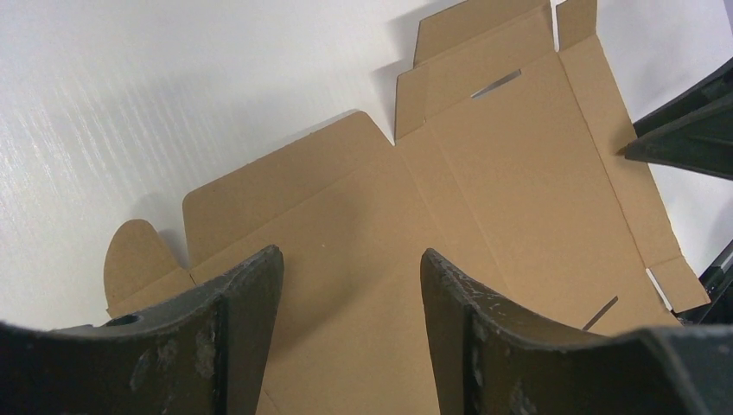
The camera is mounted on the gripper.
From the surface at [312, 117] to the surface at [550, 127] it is 18.5 centimetres.
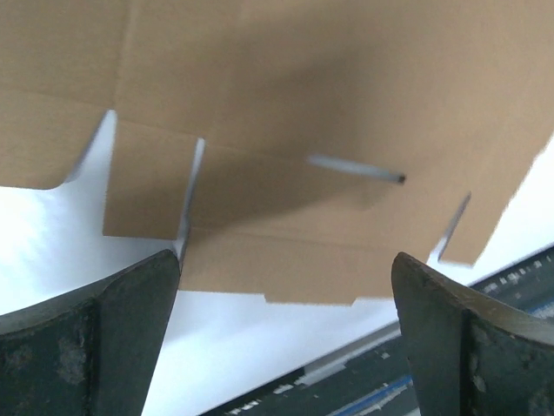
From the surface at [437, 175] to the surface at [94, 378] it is 15.3 centimetres.
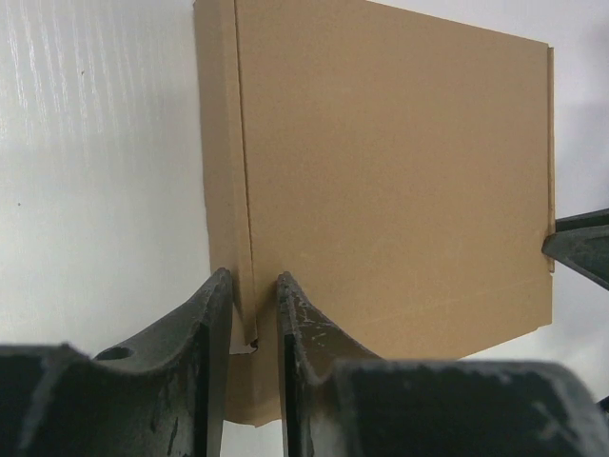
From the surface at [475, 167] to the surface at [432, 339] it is 8.6 centimetres.
